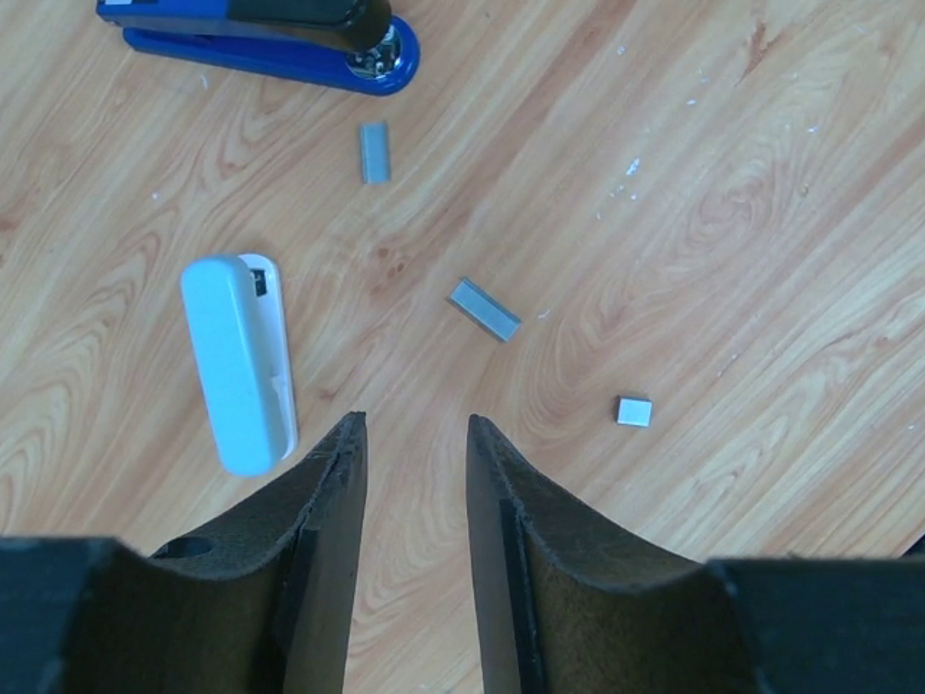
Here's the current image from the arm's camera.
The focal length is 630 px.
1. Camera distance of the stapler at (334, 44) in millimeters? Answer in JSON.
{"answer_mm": 261}
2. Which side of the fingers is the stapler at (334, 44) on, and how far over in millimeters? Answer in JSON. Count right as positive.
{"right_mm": -35}
